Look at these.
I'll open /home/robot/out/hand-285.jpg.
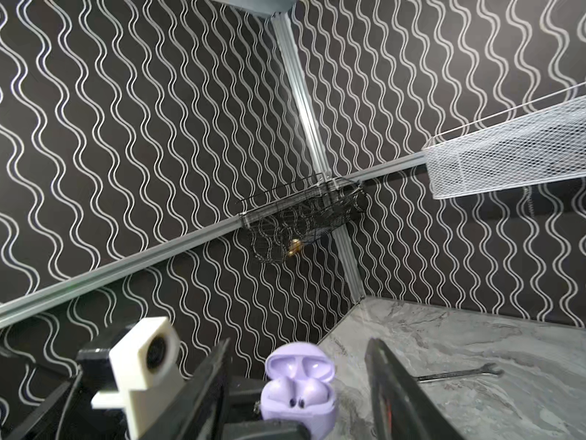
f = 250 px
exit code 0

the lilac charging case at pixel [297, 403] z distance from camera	0.154 metres.
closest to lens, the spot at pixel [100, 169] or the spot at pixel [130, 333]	The spot at pixel [130, 333].
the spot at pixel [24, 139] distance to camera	0.419 metres.
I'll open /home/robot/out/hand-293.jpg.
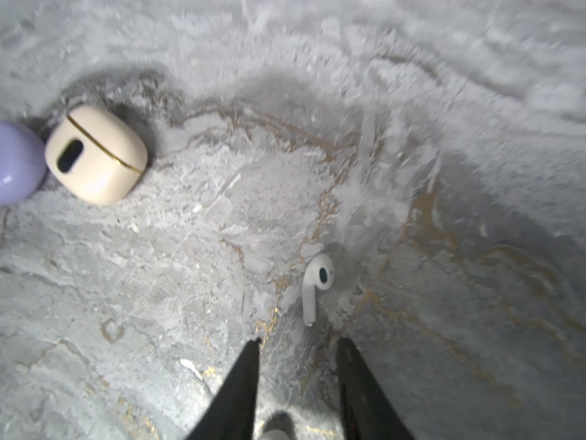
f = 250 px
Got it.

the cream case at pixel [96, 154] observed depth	0.132 metres.
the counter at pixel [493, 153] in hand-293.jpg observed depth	0.121 metres.
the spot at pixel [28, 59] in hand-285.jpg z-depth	0.428 metres.
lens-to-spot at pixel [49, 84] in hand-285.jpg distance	0.442 metres.
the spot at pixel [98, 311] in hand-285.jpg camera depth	0.464 metres.
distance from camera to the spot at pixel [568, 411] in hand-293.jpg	0.102 metres.
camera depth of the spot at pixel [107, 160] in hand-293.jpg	0.133 metres.
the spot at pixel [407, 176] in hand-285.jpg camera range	0.680 metres.
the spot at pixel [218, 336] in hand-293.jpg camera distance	0.131 metres.
